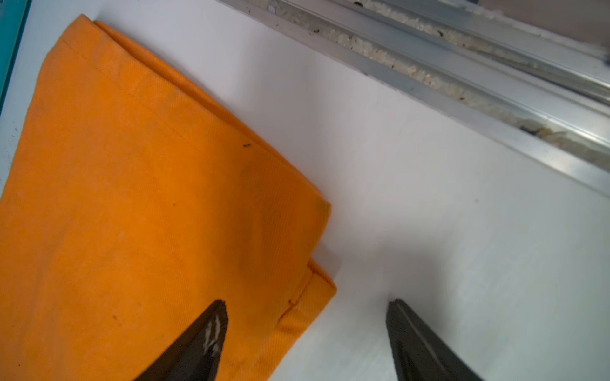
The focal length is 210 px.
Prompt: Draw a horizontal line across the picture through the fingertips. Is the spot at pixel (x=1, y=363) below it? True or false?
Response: True.

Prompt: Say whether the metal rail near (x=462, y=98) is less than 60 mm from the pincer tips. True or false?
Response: False.

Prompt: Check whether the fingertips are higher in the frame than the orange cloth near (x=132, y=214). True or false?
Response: False.

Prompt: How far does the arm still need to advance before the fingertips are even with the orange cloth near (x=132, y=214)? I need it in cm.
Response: Around 5.5 cm forward.

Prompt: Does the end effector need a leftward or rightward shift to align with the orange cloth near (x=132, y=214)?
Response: Looks like left.

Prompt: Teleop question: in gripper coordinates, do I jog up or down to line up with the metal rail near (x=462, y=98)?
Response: Move the gripper up.

